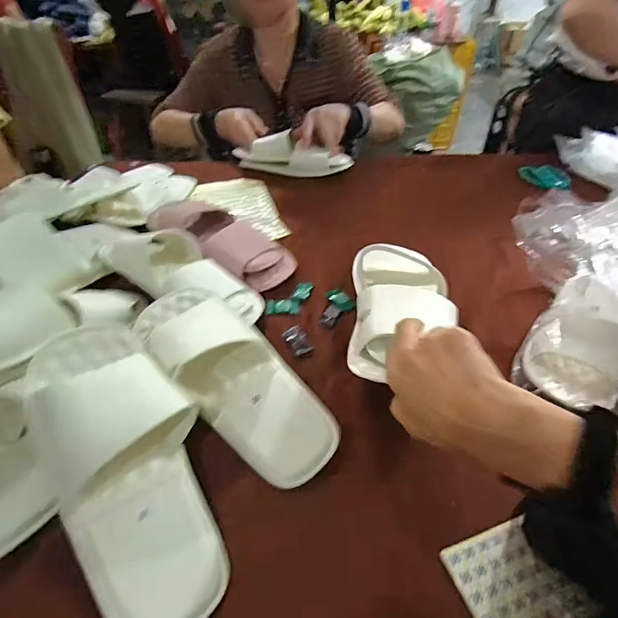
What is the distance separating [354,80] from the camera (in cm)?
93.6

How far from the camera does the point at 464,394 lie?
27.2 cm

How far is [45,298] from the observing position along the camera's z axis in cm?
41.3

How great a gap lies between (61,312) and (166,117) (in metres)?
0.676

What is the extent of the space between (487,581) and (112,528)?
297mm

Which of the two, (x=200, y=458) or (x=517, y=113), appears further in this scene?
(x=517, y=113)

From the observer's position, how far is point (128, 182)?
737mm

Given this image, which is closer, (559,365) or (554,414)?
(554,414)

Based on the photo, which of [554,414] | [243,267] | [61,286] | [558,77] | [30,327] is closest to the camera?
[554,414]

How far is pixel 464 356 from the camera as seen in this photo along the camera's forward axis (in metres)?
0.283

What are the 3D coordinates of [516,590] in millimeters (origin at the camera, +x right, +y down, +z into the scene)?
(163, 220, 315)

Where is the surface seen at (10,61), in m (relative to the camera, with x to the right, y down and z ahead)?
(-0.841, -0.695, 1.132)

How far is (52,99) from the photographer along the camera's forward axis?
1.192 meters

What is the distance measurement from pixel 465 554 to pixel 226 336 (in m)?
0.314

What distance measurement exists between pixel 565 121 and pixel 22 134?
5.487ft

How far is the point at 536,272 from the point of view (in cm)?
54.8

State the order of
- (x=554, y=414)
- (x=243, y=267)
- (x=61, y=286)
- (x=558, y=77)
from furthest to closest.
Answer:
(x=558, y=77) → (x=243, y=267) → (x=61, y=286) → (x=554, y=414)

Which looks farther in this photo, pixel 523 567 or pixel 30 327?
pixel 30 327

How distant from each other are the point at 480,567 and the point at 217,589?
0.686ft

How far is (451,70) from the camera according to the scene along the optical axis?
6.660 ft

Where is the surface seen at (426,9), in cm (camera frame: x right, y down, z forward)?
(67.3, -172.1, 231.2)

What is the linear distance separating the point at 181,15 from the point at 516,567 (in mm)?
2001

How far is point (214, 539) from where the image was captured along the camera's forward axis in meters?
0.332
